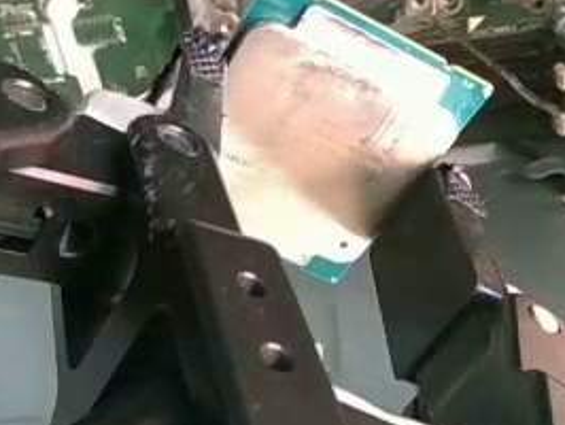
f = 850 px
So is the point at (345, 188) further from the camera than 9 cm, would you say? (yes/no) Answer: yes
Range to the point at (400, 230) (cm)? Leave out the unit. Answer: 15.2
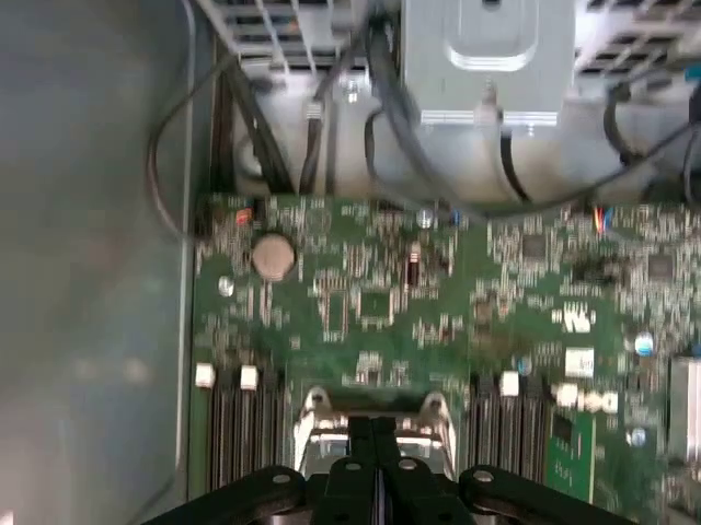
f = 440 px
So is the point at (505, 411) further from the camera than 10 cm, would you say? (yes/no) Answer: yes
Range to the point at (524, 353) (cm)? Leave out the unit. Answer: 20.2
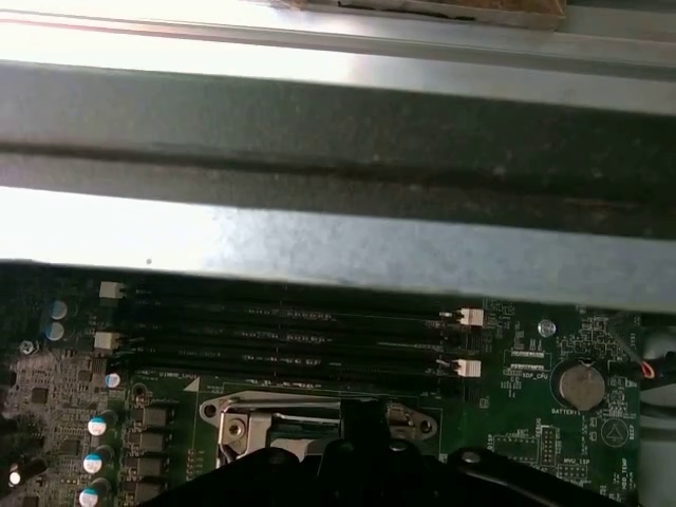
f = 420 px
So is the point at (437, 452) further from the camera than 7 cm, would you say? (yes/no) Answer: yes
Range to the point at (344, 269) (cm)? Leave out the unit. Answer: 3.9
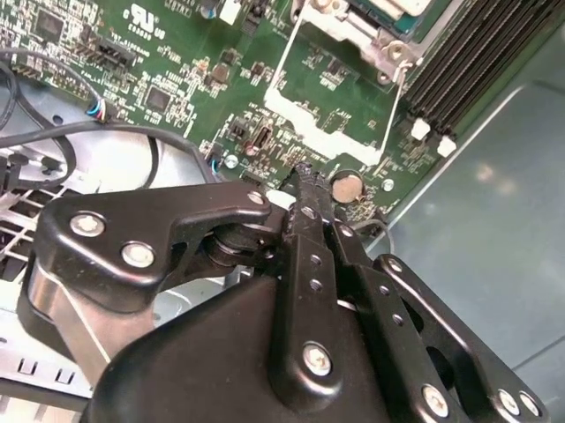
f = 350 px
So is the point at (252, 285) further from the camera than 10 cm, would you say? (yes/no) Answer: no
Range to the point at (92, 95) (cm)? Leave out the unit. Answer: 17.4
